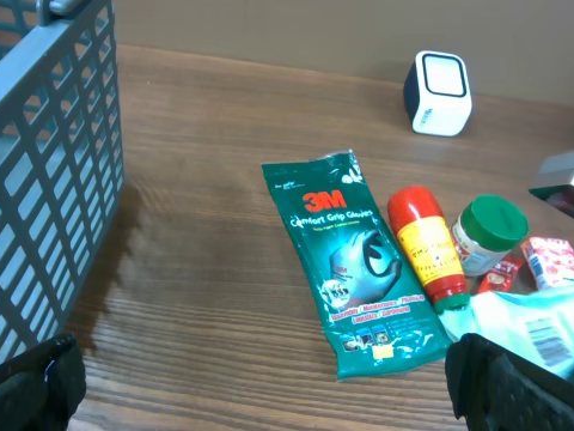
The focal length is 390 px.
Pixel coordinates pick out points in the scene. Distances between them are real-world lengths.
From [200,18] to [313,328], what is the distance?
0.552 metres

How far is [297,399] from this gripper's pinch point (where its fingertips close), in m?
0.301

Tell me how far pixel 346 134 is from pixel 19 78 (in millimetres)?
495

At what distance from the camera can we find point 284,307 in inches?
16.49

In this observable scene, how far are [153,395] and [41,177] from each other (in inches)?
8.43

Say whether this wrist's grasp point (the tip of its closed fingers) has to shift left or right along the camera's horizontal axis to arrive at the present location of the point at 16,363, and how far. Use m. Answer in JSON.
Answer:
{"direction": "left", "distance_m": 0.048}

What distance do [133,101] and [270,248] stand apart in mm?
336

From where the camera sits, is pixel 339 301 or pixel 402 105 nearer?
pixel 339 301

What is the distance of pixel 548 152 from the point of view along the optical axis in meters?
0.682

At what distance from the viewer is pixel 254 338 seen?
39.2cm

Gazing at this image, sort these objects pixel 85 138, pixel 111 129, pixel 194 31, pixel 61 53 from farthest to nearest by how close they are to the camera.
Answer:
pixel 194 31
pixel 111 129
pixel 85 138
pixel 61 53

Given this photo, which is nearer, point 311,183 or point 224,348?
point 224,348

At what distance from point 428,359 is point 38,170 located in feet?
1.261

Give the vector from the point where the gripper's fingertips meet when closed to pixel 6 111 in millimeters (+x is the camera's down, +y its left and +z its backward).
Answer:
(-86, 137, -93)

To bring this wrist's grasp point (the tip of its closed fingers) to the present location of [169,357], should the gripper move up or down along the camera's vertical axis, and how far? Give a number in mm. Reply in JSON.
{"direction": "down", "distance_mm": 102}

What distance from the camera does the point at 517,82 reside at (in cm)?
75.3

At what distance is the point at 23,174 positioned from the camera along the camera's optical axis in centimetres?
22.8

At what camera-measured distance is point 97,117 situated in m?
0.328

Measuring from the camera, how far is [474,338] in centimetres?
9.1

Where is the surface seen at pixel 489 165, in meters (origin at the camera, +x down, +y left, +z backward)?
(-0.080, -0.325, -0.633)

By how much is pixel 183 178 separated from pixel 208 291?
0.558 feet

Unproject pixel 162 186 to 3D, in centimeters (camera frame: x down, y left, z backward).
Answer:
(-3.8, 16.2, -49.6)

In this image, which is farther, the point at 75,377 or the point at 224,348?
the point at 224,348

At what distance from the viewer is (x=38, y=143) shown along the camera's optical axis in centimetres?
26.0

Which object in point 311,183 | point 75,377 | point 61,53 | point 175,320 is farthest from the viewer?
point 311,183

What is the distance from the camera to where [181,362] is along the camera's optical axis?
36.5cm

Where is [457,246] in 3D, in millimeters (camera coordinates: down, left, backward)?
(36, -199, -460)
